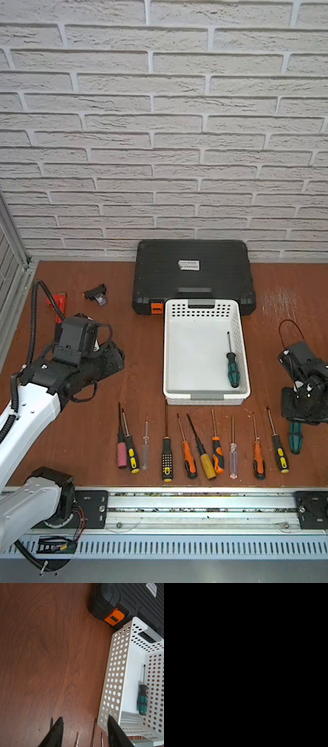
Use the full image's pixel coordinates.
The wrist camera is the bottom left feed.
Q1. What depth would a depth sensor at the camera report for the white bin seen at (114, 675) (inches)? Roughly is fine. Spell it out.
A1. Nine inches.

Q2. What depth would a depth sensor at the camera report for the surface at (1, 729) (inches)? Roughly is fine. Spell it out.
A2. Seven inches.

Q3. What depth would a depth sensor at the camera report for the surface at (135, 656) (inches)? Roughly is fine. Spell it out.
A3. Fourteen inches.

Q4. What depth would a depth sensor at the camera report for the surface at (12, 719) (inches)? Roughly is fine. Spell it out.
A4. Seven inches.

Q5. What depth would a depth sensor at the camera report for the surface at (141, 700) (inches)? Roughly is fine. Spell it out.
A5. Twelve inches.

